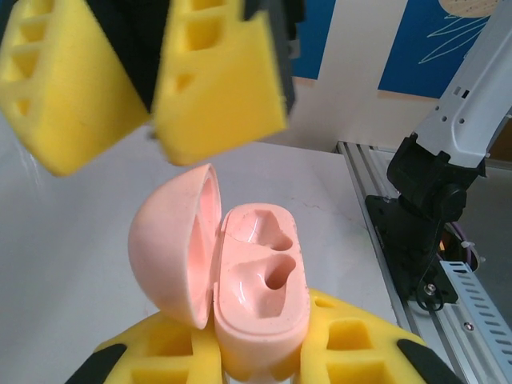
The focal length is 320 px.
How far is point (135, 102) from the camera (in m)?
0.13
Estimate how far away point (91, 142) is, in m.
0.10
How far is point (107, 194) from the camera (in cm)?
45.3
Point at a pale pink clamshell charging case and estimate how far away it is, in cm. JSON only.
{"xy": [187, 259], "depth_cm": 5.8}
